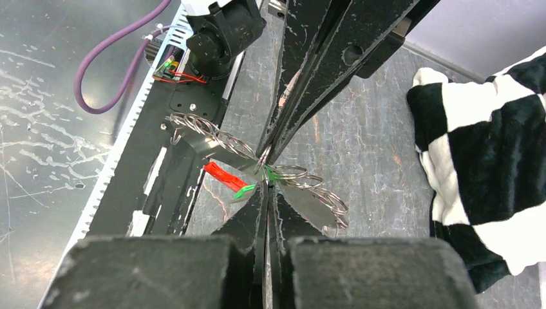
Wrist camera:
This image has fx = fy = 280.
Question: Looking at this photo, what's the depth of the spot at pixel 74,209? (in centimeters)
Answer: 35.4 centimeters

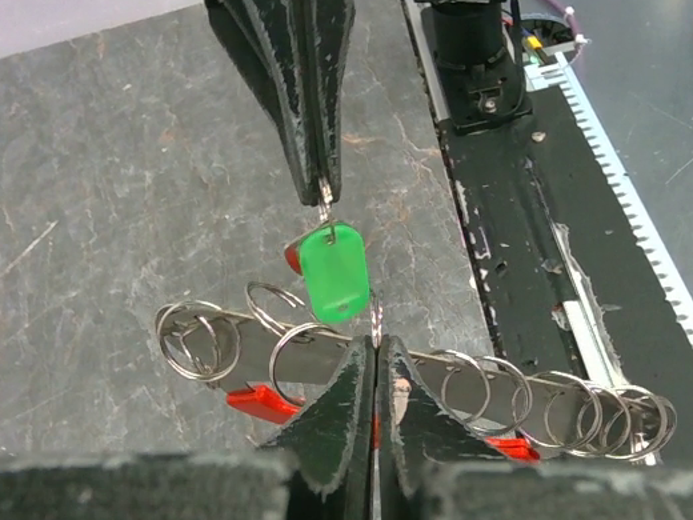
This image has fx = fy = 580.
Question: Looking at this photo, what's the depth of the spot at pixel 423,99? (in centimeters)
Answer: 54.2 centimeters

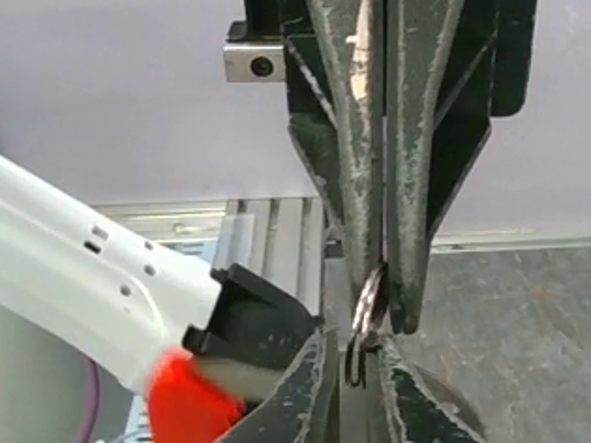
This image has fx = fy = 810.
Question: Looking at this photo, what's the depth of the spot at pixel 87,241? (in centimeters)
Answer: 39.6 centimeters

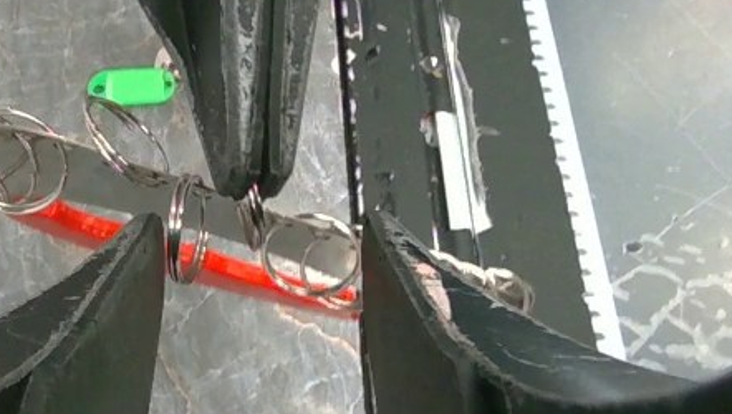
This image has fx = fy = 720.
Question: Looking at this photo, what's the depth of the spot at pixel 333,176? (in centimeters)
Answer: 39.0 centimeters

